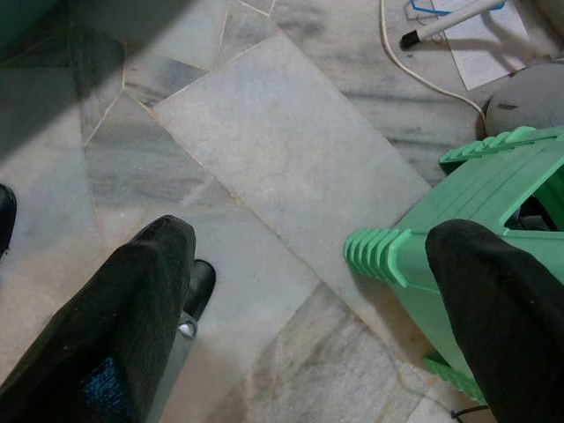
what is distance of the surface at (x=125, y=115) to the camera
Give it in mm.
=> It's 616mm away.
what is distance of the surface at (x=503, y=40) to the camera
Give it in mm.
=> It's 789mm away.
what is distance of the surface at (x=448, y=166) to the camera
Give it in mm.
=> It's 732mm away.
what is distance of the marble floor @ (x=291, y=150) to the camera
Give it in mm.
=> It's 674mm away.
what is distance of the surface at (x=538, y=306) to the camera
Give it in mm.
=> It's 61mm away.
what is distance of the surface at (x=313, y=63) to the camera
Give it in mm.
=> It's 693mm away.
